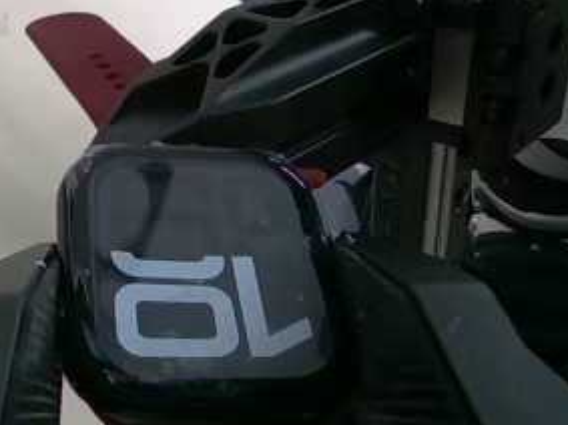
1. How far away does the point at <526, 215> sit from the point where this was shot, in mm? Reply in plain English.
Relative to the camera, the point at <526, 215> sits at a depth of 295 mm.
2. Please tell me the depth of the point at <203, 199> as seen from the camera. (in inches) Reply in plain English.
The z-distance from the camera to the point at <203, 199> is 4.0 in.
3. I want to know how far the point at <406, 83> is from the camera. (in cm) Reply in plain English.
The estimated depth of the point at <406, 83> from the camera is 14.4 cm.
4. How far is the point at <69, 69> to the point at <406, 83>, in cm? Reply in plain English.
Taking depth into account, the point at <69, 69> and the point at <406, 83> are 6.9 cm apart.
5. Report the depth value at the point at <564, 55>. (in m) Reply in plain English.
The point at <564, 55> is at a depth of 0.159 m.
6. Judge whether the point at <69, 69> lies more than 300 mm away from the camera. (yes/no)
no
